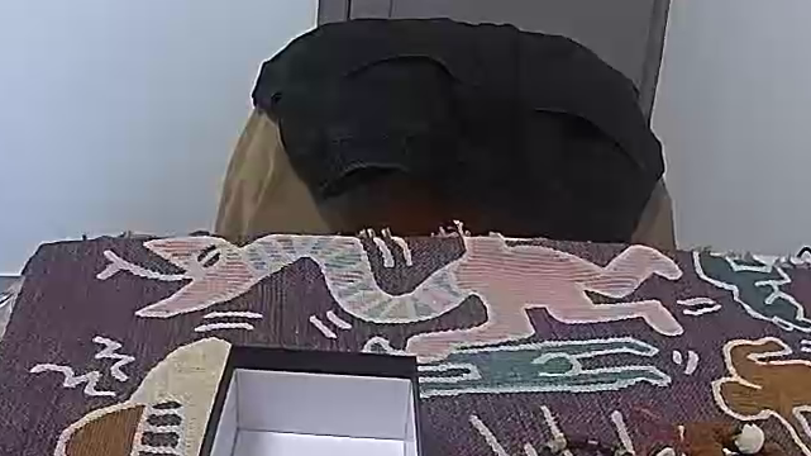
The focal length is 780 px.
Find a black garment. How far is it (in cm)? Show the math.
Position in the image: (511, 127)
Endpoints: (254, 88), (662, 155)
Size in pixels = √((662 − 254)² + (155 − 88)²) = 413 px
Physical size ≈ 48.2 cm
Depth = focal length × physical size / size in pixels = 780 × 48.2 / 413 = 91.0 cm
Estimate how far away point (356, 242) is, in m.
0.661
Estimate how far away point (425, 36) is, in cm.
88.3
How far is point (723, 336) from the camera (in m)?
0.608
